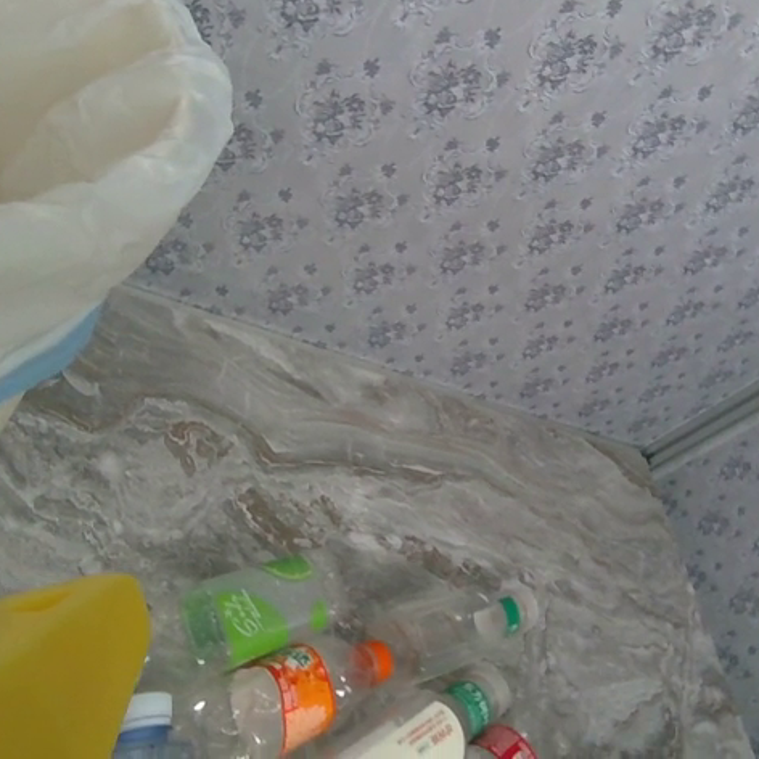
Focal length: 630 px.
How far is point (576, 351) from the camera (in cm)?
76.7
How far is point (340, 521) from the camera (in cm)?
55.4
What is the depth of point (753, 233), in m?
0.646
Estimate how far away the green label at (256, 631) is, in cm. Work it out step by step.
Physical size ≈ 4.1 cm
Edges: (245, 590), (262, 654)
Size in pixels = sqrt((262 - 245)^2 + (654 - 590)^2) = 66 px
Depth = focal length * physical size / size in pixels = 630 * 4.1 / 66 = 39.1 cm
